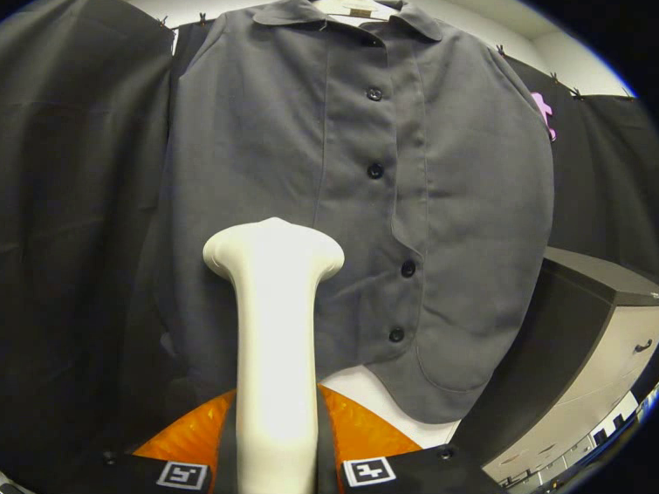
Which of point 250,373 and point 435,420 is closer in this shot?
point 250,373

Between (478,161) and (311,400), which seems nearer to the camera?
(311,400)

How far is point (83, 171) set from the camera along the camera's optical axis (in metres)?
0.527

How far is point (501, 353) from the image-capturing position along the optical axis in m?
0.272

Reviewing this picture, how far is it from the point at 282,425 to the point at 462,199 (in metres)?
0.279

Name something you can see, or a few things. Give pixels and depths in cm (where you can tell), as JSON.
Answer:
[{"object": "pale hanger", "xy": [356, 3]}, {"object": "cabinet", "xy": [593, 359]}, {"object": "white garment steamer", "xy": [275, 341], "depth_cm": 11.5}, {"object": "grey button-up shirt", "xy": [358, 184], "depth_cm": 27.4}]

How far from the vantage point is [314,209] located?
276mm

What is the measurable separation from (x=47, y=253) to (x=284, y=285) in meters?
0.688

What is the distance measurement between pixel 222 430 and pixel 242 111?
1.019 ft

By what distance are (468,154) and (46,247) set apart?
0.820m

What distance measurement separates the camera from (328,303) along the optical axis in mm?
276

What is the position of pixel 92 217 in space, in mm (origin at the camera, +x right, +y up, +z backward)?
(-634, 114, -579)

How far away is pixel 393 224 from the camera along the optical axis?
0.272m

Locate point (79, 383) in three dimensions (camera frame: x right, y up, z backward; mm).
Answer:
(-717, -451, -499)

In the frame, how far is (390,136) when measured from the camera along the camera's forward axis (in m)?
0.266

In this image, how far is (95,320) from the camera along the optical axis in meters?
0.607

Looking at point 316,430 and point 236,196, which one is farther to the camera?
point 236,196

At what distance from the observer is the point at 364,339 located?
0.914ft
